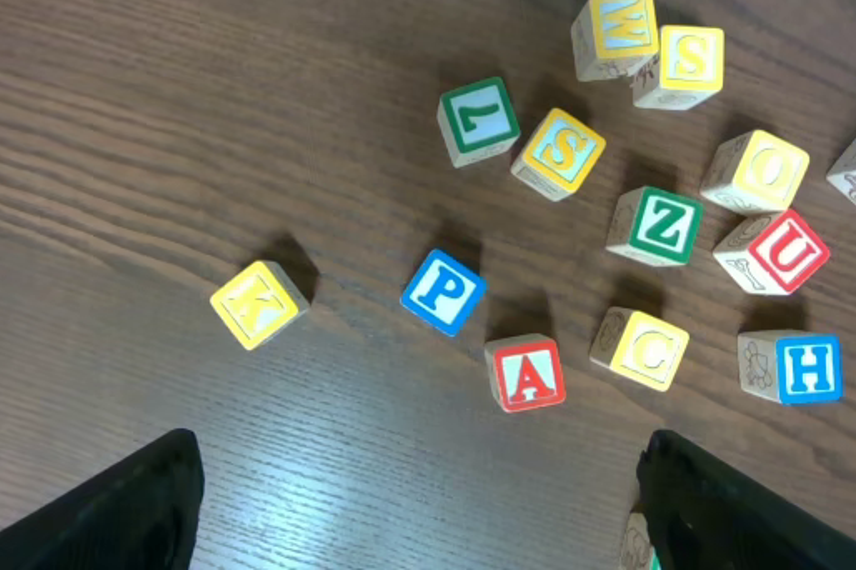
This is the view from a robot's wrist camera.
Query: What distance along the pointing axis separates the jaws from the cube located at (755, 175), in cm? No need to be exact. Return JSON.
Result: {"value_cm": 17}
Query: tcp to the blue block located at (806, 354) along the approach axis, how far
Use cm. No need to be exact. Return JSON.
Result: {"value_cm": 14}
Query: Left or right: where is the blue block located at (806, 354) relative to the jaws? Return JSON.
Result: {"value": "right"}
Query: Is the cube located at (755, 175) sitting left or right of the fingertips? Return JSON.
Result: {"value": "right"}
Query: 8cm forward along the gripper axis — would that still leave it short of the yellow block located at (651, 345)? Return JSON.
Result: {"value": true}
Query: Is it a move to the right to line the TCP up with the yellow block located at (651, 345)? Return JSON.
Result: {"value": true}
